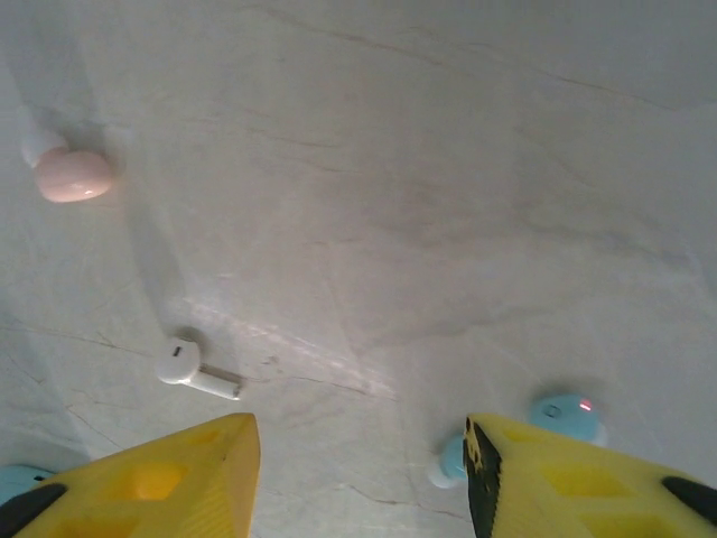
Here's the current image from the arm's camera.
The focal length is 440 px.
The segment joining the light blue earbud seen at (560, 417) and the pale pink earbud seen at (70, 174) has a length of 0.172 meters.
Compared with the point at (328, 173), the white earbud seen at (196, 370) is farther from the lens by 0.024 meters.
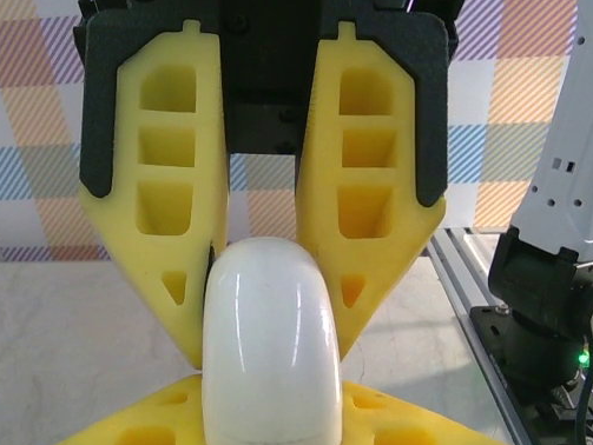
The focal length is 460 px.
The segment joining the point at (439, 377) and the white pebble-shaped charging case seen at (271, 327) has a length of 0.440 meters.
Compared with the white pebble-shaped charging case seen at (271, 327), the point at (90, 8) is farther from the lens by 0.060 meters.
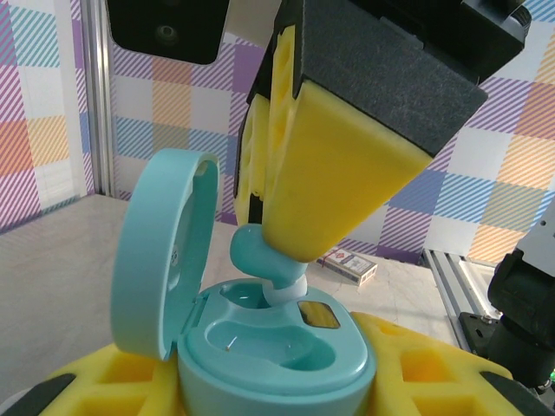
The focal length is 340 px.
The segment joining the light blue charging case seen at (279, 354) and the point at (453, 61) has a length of 0.092 meters.
